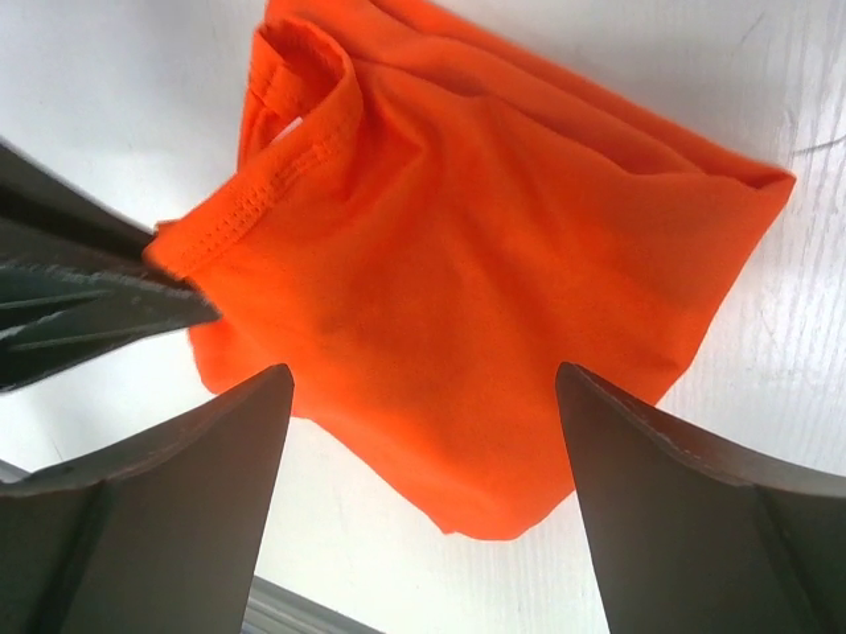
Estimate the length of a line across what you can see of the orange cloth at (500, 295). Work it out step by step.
Actual span ~ 16.6 cm
Edges: (236, 166), (676, 381)
Span in the image = sqrt((676 - 236)**2 + (381 - 166)**2) = 490 px
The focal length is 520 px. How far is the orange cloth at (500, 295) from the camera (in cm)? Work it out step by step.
Distance = focal length * actual span / span in the image = 520 * 16.6 / 490 = 17.6 cm
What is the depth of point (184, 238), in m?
0.159
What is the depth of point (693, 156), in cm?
16.1
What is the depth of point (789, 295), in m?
0.168
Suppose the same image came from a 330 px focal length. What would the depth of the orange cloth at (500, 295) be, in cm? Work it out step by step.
Distance = focal length * actual span / span in the image = 330 * 16.6 / 490 = 11.2 cm
